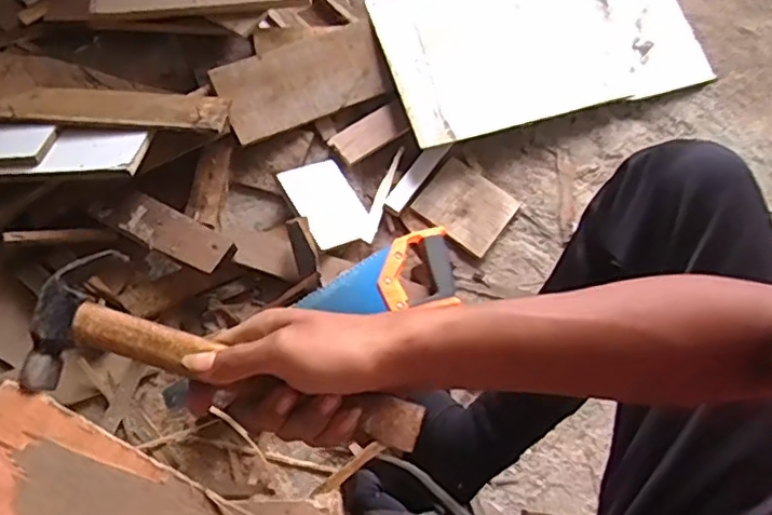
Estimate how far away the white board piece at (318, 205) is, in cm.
94.7
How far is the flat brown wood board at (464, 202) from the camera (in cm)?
100.0
